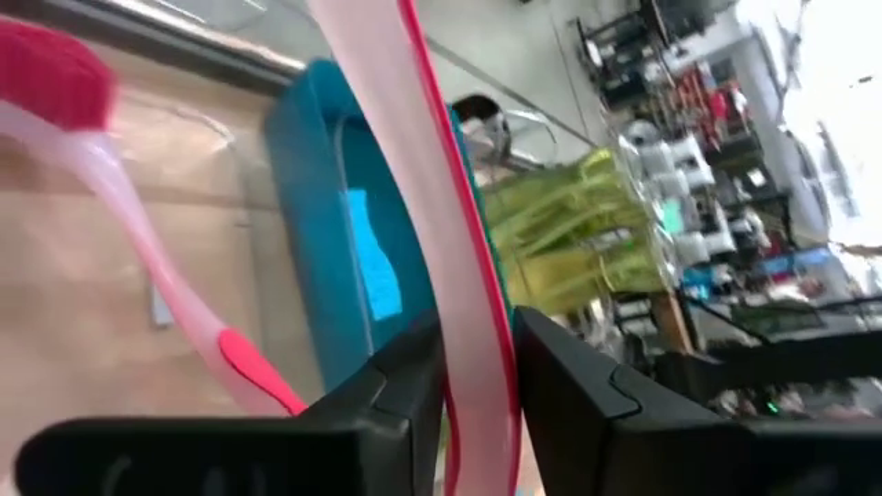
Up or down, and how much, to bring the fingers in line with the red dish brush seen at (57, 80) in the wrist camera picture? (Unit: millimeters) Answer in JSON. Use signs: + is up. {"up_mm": 60}
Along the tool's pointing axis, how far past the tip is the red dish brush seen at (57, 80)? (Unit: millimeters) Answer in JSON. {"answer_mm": 98}
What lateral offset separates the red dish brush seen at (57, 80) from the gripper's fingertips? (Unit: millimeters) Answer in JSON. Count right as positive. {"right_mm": -170}
